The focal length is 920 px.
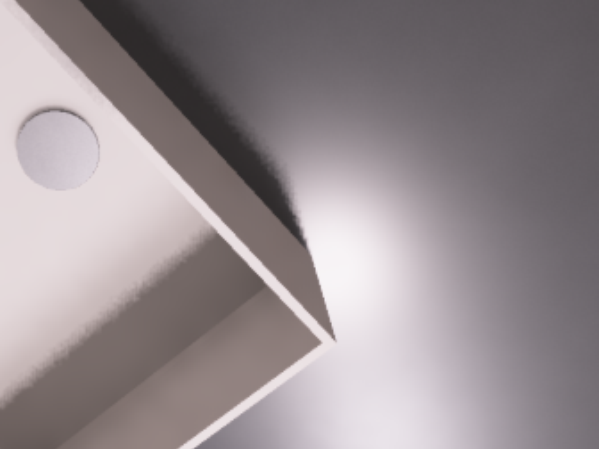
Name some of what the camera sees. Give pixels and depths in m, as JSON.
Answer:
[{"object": "coin", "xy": [57, 150], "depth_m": 0.264}]

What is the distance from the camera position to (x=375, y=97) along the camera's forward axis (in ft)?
0.90

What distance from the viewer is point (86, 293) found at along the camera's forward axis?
284mm

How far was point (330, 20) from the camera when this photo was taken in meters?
0.26

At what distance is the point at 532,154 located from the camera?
28.6 centimetres

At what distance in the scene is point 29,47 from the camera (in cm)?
25.4

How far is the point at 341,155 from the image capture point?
279 mm

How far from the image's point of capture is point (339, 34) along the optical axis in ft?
0.87
